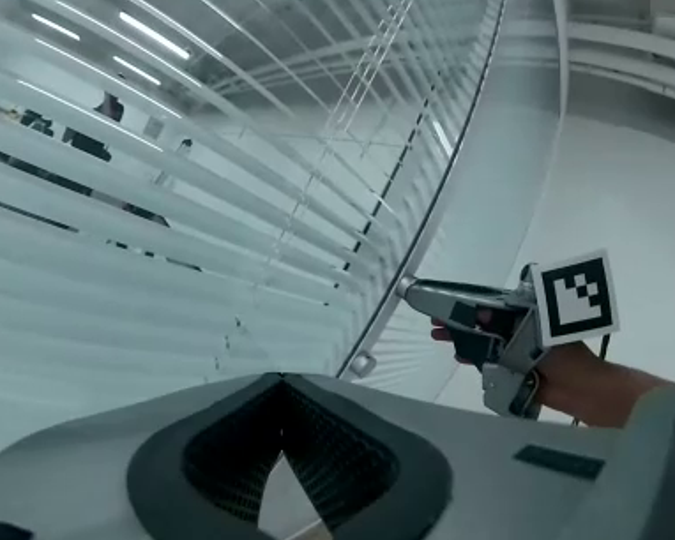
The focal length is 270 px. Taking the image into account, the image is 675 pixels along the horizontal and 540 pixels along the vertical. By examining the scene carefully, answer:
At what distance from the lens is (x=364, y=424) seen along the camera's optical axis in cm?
7.3

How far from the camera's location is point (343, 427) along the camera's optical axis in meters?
0.07

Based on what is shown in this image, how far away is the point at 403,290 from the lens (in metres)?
0.33

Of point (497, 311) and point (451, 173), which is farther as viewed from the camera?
point (451, 173)

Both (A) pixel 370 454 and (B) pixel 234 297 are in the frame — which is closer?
(A) pixel 370 454

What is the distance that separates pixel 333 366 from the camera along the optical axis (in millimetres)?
335

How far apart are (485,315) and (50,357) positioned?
1.064 feet

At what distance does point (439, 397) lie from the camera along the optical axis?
3.904ft

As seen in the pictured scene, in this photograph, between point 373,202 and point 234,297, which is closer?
point 234,297

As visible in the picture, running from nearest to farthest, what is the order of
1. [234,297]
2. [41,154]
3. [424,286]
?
[41,154], [234,297], [424,286]

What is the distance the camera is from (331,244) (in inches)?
10.71

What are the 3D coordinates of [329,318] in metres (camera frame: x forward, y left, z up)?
(0.314, 0.009, -0.057)

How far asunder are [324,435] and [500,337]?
22.1cm

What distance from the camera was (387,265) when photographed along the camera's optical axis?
13.26 inches

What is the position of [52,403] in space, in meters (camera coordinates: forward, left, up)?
(0.098, 0.166, -0.090)

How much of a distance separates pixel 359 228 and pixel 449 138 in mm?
169

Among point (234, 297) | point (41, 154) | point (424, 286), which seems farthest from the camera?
point (424, 286)

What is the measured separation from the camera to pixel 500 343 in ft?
0.81

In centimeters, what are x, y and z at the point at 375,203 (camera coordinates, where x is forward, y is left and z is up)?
(30.4, -4.5, 7.5)

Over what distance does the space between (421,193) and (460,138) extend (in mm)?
91

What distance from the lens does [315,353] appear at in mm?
313

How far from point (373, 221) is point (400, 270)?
71 millimetres

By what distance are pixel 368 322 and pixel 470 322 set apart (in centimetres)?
12.7
